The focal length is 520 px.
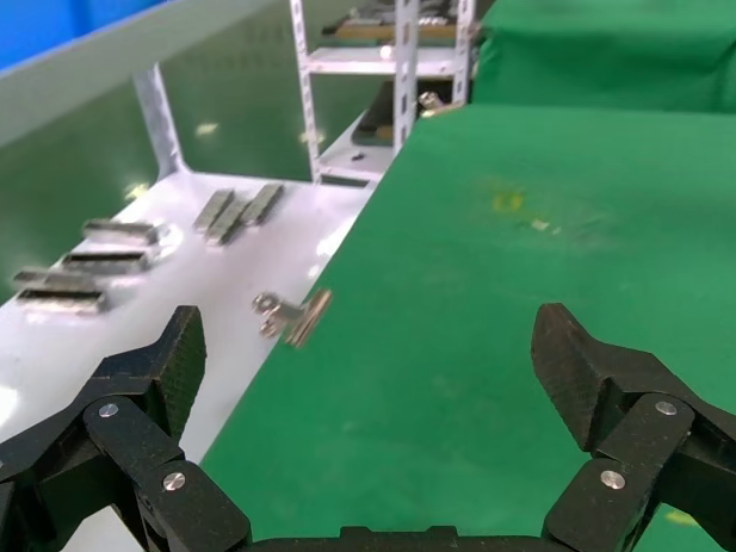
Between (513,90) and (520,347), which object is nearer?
(520,347)

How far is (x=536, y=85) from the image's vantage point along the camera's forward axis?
130.6 centimetres

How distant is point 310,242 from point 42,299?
378 mm

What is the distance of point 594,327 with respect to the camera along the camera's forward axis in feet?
1.459

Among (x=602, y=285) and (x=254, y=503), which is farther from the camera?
(x=602, y=285)

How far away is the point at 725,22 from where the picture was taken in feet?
3.731

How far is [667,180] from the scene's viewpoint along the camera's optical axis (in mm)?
628

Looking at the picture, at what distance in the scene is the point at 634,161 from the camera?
67.0cm

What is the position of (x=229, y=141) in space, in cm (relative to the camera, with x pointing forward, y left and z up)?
(267.4, 72.5, 70.4)

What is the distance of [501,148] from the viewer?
2.354 feet

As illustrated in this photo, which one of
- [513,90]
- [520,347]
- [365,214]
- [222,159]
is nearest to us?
[520,347]

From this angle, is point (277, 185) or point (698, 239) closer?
point (698, 239)

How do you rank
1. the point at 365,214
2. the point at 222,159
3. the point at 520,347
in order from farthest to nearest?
the point at 222,159 → the point at 365,214 → the point at 520,347

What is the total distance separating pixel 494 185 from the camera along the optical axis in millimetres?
637

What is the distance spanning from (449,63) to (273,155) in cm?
129.4

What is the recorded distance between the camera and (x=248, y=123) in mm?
2843

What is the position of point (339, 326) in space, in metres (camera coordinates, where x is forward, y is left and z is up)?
(0.453, 0.026, -0.044)

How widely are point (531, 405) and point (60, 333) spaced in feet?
1.888

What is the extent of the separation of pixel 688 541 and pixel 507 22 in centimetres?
122.2

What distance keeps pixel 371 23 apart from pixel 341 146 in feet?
1.357

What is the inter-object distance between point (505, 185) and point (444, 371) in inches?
12.16

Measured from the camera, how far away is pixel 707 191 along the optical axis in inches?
23.85

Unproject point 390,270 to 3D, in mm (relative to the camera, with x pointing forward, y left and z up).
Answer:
(514, -21, 6)
